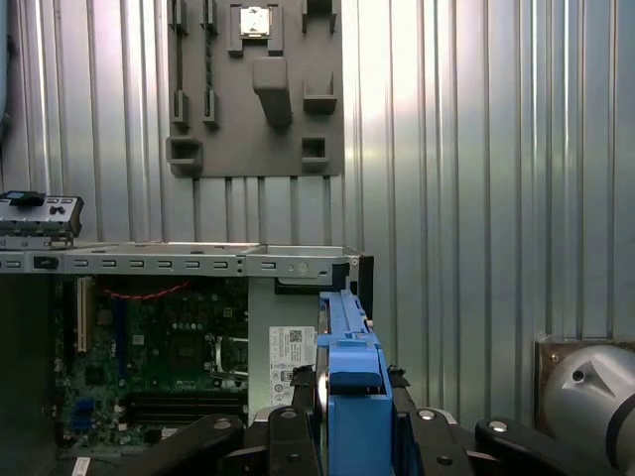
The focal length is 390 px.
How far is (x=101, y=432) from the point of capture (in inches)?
18.56

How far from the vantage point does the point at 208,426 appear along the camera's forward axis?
101 mm

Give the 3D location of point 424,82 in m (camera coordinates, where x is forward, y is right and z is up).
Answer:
(0.477, 0.130, 0.196)

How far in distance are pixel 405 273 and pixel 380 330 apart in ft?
0.255

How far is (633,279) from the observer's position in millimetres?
492

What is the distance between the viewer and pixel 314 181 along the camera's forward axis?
1.571 feet

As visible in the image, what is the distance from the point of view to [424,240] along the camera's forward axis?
1.588 feet

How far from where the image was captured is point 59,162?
18.57 inches

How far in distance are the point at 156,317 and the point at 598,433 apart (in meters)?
0.516

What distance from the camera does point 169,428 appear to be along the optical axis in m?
0.469

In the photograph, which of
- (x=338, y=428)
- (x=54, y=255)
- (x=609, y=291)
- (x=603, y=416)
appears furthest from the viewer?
(x=609, y=291)

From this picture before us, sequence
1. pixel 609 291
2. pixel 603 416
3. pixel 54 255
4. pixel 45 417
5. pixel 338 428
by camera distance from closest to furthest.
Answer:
pixel 338 428 < pixel 54 255 < pixel 603 416 < pixel 45 417 < pixel 609 291

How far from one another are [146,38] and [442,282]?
1.529 feet

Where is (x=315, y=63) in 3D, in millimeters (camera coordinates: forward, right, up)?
(465, -3, 213)

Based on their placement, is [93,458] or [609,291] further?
[609,291]

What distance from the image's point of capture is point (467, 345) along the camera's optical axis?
490 millimetres

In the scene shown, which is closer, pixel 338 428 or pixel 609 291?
pixel 338 428

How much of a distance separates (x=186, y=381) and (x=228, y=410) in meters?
0.062

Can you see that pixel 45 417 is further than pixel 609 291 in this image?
No

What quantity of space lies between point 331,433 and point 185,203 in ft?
1.331

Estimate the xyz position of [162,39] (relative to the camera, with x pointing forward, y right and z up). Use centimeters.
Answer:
(46.8, -18.7, 24.5)

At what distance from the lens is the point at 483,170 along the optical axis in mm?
482

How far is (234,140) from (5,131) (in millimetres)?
278
